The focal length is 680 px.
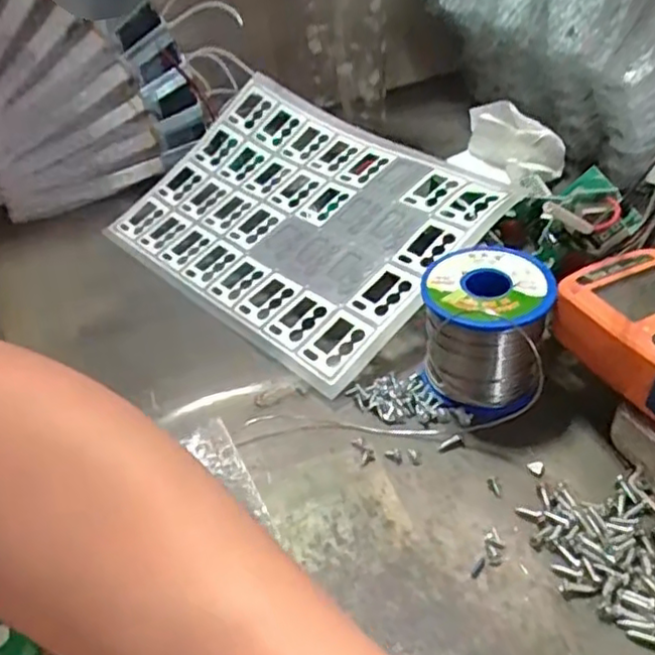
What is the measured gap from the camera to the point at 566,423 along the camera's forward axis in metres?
0.347

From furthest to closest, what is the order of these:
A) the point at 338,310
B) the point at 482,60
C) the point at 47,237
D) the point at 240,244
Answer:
the point at 482,60, the point at 47,237, the point at 240,244, the point at 338,310

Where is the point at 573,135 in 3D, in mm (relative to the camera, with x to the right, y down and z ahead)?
(201, -156, 553)

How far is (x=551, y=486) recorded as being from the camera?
31.6 centimetres

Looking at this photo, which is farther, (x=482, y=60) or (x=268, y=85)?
(x=482, y=60)

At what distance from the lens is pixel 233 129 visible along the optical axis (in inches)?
21.37

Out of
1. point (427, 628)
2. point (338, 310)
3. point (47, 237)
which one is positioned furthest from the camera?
point (47, 237)

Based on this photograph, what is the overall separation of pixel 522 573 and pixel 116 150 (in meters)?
0.439

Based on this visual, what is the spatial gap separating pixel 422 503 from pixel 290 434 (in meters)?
0.078

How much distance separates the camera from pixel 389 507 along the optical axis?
1.043 ft

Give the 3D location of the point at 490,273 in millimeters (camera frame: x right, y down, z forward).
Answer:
(83, -28, 348)

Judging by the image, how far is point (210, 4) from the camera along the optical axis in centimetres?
56.0

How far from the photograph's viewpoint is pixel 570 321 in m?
0.330

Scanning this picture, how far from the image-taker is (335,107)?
0.610 metres

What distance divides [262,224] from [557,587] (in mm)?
302

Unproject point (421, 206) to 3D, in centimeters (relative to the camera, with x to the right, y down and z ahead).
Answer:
(6.0, -7.7, 43.2)

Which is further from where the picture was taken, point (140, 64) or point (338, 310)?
point (140, 64)

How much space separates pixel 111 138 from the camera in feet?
1.760

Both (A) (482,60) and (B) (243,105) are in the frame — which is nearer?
(B) (243,105)

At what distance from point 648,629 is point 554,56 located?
0.388 m

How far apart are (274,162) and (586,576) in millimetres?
359

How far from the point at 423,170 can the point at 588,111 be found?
0.173 m

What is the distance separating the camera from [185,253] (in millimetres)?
481
